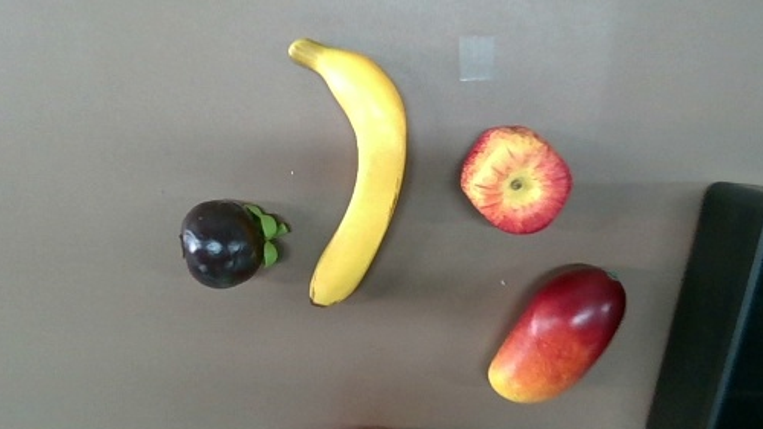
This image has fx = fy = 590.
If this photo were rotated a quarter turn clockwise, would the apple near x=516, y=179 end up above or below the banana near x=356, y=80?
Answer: Below.
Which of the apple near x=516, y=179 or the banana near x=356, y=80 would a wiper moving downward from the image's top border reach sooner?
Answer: The banana.
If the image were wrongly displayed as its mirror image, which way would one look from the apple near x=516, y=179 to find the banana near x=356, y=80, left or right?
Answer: Right.
